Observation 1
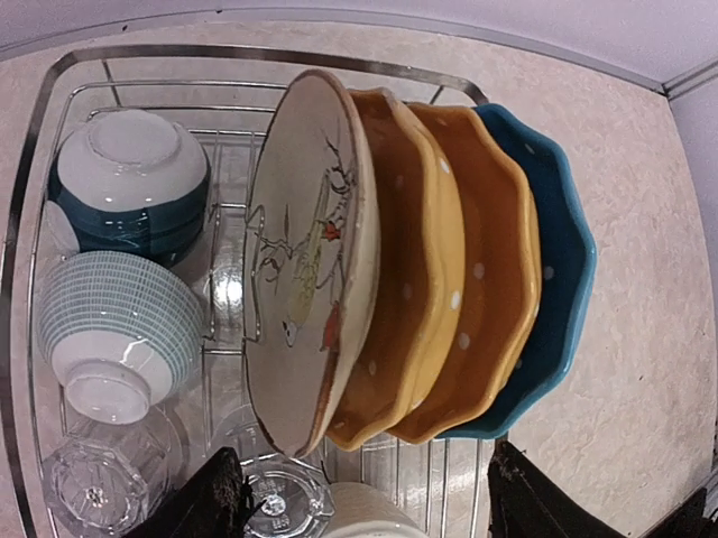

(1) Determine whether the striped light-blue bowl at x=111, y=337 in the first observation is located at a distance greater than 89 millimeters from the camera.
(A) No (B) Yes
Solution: B
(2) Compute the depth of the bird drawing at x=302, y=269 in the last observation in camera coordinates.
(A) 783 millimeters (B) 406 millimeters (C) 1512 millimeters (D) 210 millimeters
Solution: D
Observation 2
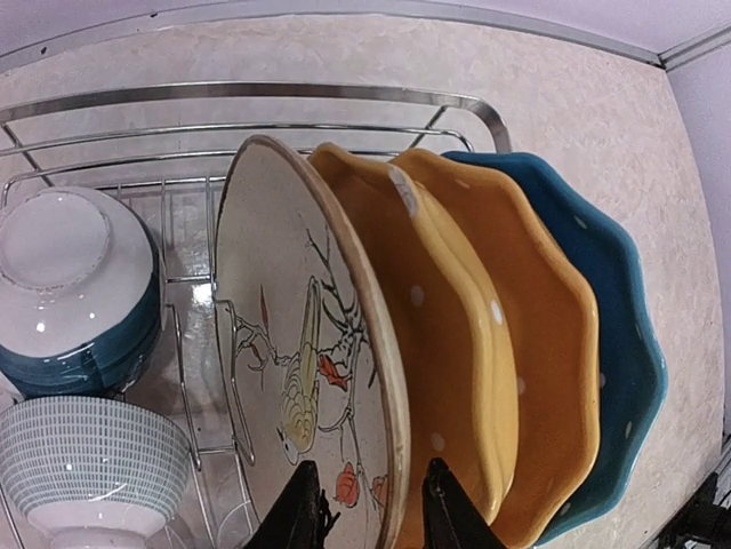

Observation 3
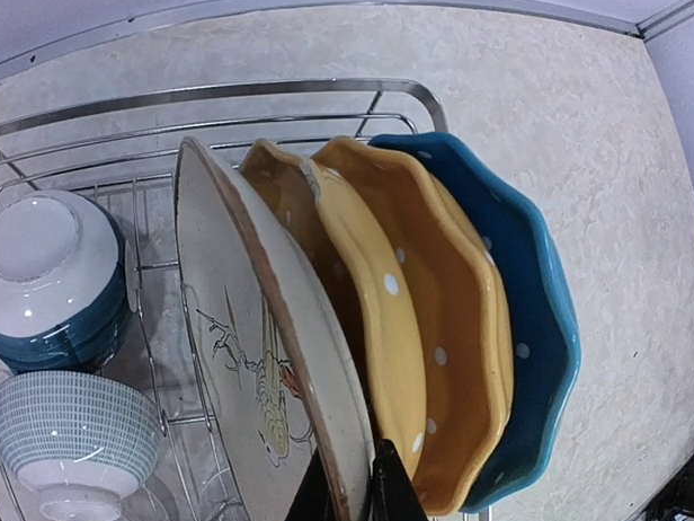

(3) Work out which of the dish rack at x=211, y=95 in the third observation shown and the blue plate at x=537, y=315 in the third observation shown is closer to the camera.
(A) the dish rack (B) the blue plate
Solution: B
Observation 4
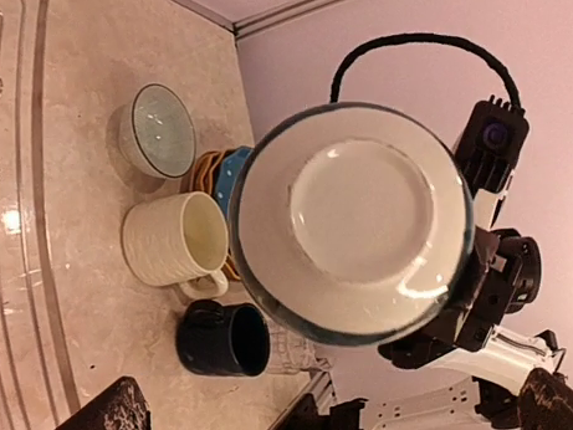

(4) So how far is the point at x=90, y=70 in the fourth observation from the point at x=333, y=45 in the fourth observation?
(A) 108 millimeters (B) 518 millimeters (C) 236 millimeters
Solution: B
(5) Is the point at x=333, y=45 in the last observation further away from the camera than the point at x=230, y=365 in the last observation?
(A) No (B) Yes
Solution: B
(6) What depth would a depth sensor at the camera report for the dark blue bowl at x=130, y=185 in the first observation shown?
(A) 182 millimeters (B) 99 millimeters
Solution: A
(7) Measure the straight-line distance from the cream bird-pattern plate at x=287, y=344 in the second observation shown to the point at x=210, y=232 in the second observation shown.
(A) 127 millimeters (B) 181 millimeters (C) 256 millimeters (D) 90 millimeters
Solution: A
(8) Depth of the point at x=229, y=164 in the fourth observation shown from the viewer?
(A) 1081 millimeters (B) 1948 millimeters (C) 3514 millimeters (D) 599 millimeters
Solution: D
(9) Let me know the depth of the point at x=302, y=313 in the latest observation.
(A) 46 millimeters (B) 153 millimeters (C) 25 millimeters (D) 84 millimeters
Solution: B
